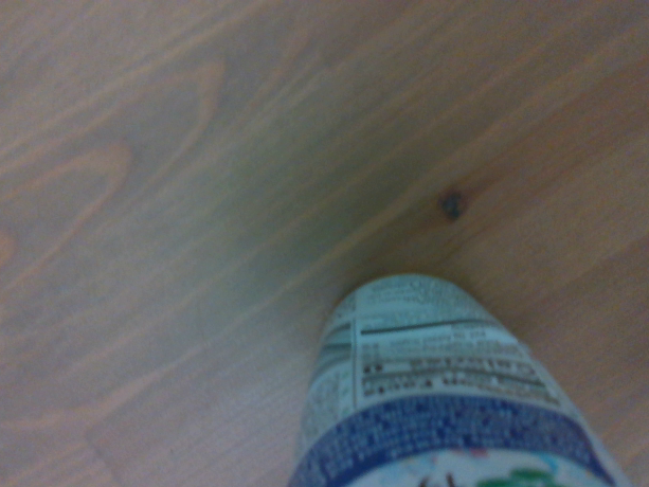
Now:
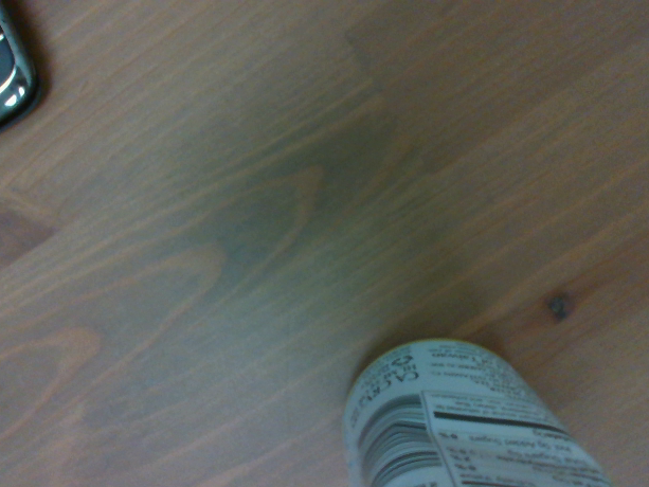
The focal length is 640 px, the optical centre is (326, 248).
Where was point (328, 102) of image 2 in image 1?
out of view
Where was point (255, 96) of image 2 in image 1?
out of view
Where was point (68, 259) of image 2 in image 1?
out of view
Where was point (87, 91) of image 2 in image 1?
out of view
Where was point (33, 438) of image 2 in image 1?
out of view
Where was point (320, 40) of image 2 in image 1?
out of view
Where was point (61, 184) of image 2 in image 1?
out of view
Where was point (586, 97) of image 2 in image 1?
out of view
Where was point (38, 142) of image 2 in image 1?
out of view
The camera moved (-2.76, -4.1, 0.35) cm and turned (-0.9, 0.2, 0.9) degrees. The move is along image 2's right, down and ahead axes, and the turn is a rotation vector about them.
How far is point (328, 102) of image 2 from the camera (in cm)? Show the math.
In image 1: out of view, so can't triangulate
Depth by eye ≈ 19.6 cm
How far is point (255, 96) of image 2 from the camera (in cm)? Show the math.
In image 1: out of view, so can't triangulate
Depth by eye ≈ 19.6 cm
